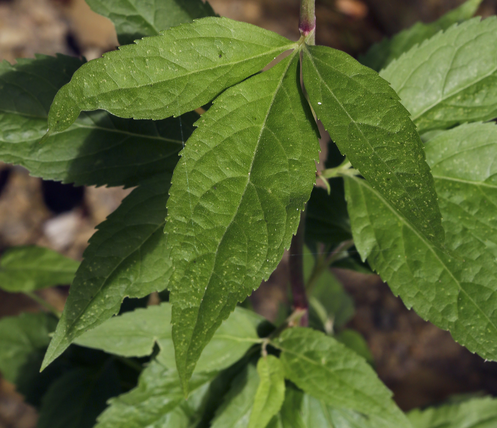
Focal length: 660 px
For the small green leaflet seen at (237,202), the width is 35 mm.
The estimated length of the small green leaflet seen at (237,202) is 90 mm.
From the viewpoint of this photo, the small green leaflet seen at (237,202) is 173 mm away.
